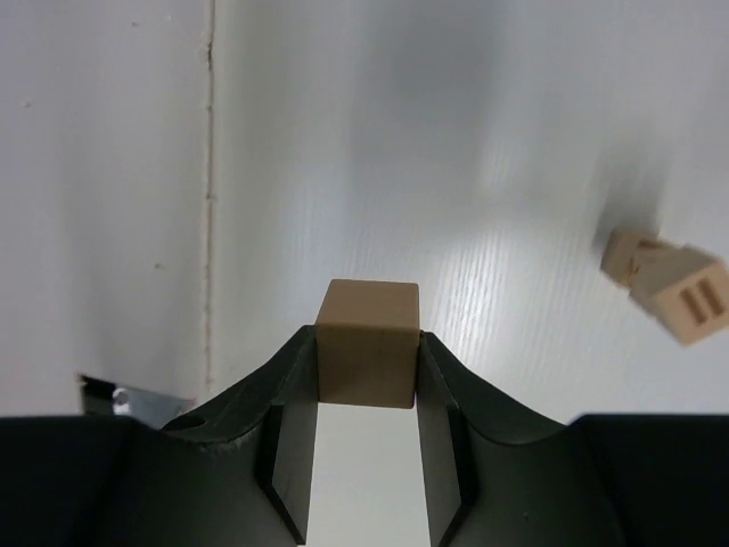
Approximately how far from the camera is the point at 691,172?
0.917 feet

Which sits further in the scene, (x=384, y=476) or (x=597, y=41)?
(x=384, y=476)

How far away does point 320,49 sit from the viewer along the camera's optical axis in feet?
0.990

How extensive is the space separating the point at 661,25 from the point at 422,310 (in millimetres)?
232

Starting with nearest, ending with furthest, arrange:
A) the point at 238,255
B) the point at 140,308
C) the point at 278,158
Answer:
the point at 278,158
the point at 238,255
the point at 140,308

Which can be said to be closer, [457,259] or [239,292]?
[457,259]

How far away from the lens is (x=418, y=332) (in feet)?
0.418

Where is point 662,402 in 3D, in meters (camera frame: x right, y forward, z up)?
(0.212, 0.324, -0.090)

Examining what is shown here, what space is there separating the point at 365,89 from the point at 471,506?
0.288m

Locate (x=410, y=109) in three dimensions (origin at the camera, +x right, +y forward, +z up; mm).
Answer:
(26, 302, 114)

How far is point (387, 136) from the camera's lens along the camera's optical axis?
0.309 metres

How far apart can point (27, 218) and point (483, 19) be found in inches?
15.46

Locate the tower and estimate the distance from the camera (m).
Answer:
(670, 285), 0.191 m

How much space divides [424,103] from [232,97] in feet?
0.452

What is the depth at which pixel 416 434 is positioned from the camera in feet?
1.214

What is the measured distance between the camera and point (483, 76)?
0.943ft

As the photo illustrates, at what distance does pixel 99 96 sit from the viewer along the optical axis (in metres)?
0.334

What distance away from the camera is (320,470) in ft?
1.309
